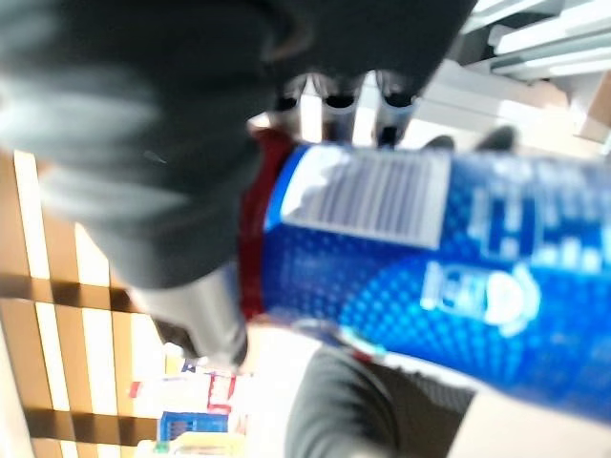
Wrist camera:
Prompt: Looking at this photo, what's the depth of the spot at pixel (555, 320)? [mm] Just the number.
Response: 65

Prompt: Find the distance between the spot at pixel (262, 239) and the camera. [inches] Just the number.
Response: 3.5

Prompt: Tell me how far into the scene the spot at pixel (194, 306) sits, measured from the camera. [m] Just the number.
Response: 0.074

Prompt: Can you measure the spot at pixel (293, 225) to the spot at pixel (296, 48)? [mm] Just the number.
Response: 42

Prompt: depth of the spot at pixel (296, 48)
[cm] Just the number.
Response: 6.3

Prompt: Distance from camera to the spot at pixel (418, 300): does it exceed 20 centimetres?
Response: no

